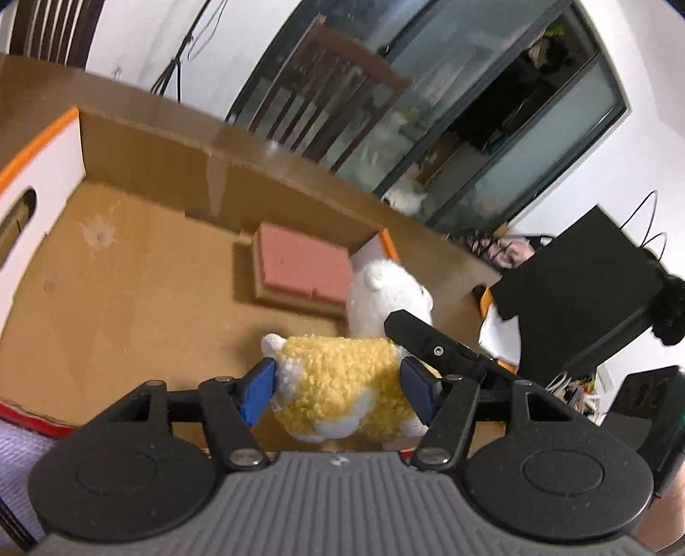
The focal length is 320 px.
Tell me how far into the scene the surface at x=225, y=318 sits, measured from the camera. I need it in feet. Return JSON.
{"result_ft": 0.8}

From where the camera stands, is the surface at x=160, y=72 or the surface at x=548, y=404 closer? Return JSON.
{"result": "surface at x=548, y=404"}

Camera distance of the surface at x=385, y=50 (feet)? Return JSON.
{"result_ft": 4.7}

Find the distance between the surface at x=111, y=282 and the camera. I need it in feet. Return JSON.
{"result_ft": 0.6}

Please tell me the depth of the surface at x=581, y=132 as seen from the camera. I need it in feet. Return JSON.
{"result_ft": 6.1}

What's the range from the camera to the surface at x=388, y=171 (feet)? Return JSON.
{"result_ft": 7.0}

Not the pixel distance, the real one: how far is the surface at x=111, y=282 from the surface at x=385, y=50 (feet)? Return JSON.
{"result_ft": 6.2}

